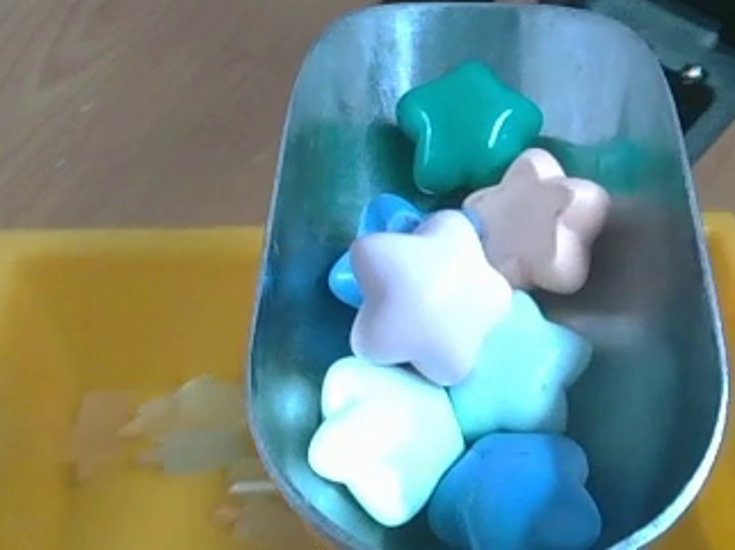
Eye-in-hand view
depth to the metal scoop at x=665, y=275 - 0.119 m
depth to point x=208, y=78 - 0.452 m
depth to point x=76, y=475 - 0.311 m
